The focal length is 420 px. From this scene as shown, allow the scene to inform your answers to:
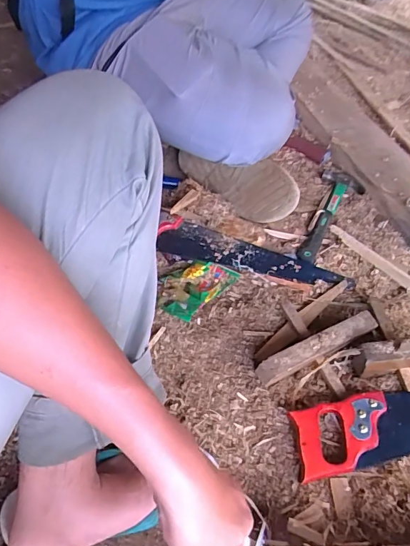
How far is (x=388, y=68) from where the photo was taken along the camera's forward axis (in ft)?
3.935

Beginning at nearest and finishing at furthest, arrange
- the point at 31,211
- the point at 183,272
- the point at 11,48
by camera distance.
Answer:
1. the point at 31,211
2. the point at 183,272
3. the point at 11,48

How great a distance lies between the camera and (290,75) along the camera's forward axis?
1.081 m

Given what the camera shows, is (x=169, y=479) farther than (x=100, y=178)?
No

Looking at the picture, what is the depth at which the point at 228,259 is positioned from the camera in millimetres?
747

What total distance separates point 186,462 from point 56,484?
0.694ft

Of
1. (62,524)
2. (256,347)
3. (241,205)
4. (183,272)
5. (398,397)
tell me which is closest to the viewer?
(62,524)

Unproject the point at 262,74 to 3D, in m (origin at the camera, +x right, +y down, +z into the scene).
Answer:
(0.096, -0.331, 0.719)

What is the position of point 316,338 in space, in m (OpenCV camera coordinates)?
(0.157, 0.094, 0.598)

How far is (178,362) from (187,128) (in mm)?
398

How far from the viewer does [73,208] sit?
0.320 m

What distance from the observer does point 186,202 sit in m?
0.800

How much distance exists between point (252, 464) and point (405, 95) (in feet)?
3.370

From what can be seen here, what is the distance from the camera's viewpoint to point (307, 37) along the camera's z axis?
3.259 feet

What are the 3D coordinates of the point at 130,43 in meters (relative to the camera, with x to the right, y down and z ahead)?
(-0.131, -0.401, 0.748)

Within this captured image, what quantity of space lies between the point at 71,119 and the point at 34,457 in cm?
32.4

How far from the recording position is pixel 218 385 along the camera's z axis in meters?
0.618

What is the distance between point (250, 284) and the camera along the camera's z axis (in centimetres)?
72.2

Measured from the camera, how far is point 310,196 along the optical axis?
0.864 metres

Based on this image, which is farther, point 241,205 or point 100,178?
point 241,205

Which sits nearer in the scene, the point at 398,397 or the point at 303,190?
the point at 398,397

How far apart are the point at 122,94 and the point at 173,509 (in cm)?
32.0

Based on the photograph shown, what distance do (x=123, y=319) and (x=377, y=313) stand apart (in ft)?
1.405
